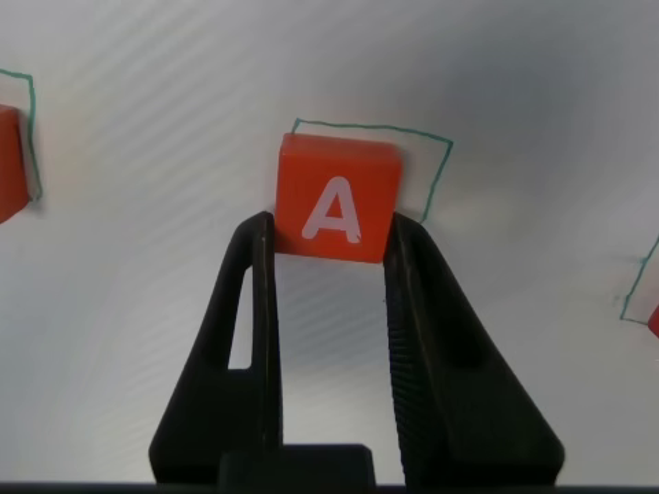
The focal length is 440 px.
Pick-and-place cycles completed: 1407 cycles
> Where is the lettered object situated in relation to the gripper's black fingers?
The lettered object is between the tips of the gripper's two black fingers.
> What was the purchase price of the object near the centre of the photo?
The photo cannot show its price.
> Give me the range from the camera to the surface at <81, 286>.
138 millimetres
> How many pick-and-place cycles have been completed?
1407 cycles.
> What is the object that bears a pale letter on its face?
It is a red-orange block.
